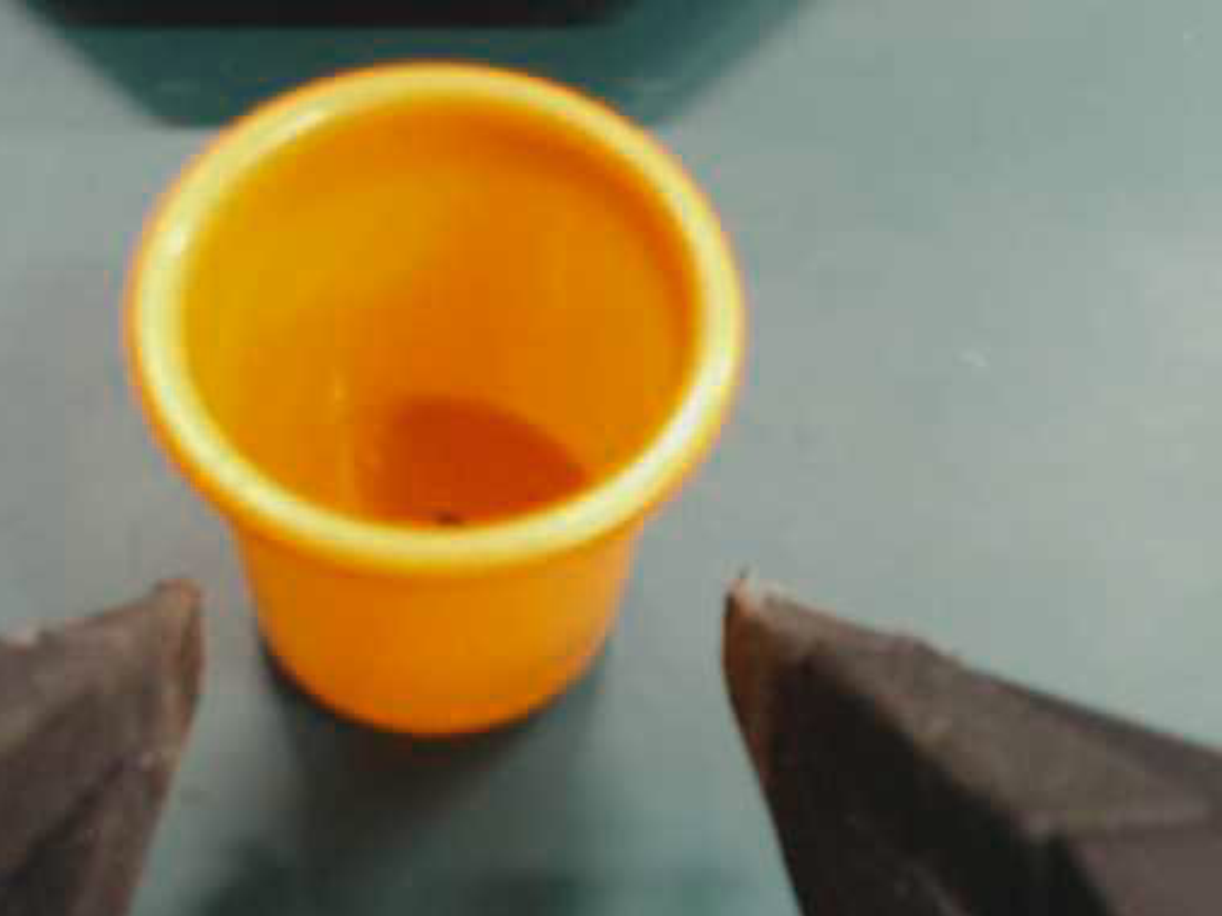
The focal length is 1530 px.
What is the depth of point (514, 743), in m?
0.182
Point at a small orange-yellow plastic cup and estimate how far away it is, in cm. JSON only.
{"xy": [435, 384], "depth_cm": 18.4}
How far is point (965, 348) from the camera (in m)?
0.209
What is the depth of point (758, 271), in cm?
21.6
